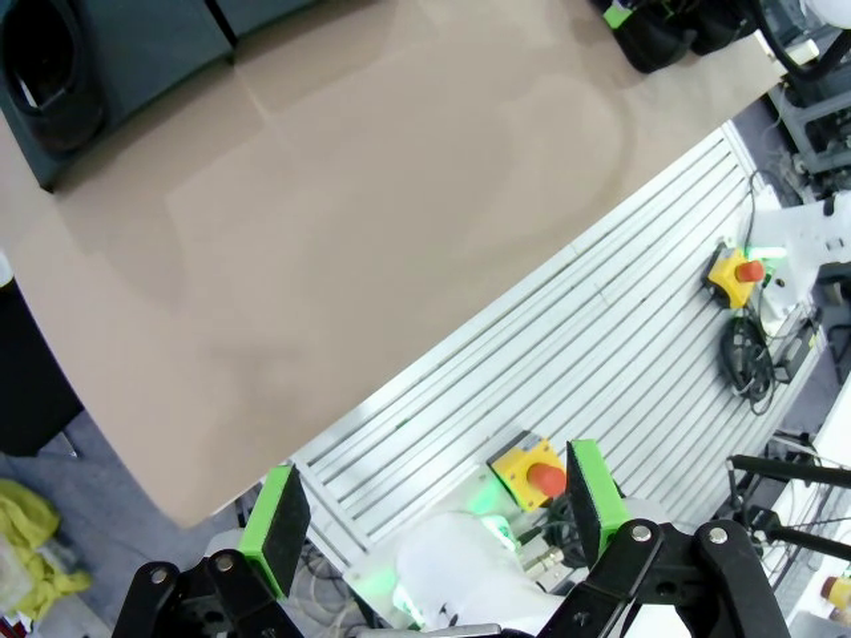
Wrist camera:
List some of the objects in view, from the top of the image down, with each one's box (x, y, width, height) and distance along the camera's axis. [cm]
1. black chair: [0, 280, 82, 176], 74.1 cm
2. coiled black cable: [719, 316, 58, 100], 74.5 cm
3. coiled black cable: [544, 493, 44, 76], 63.0 cm

